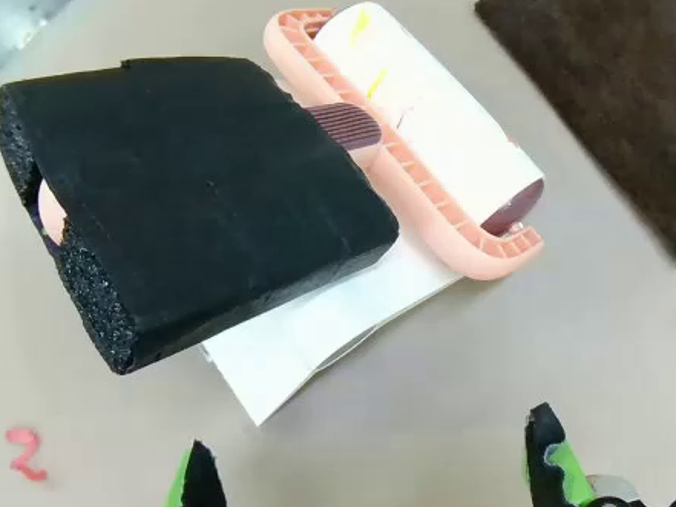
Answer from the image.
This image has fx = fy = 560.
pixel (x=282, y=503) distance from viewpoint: 23 cm
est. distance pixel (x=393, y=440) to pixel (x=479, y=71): 18 cm
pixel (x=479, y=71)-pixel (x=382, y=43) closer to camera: pixel (x=382, y=43)
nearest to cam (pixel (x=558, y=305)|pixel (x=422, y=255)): pixel (x=422, y=255)
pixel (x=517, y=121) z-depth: 25 cm
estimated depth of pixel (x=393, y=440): 23 cm
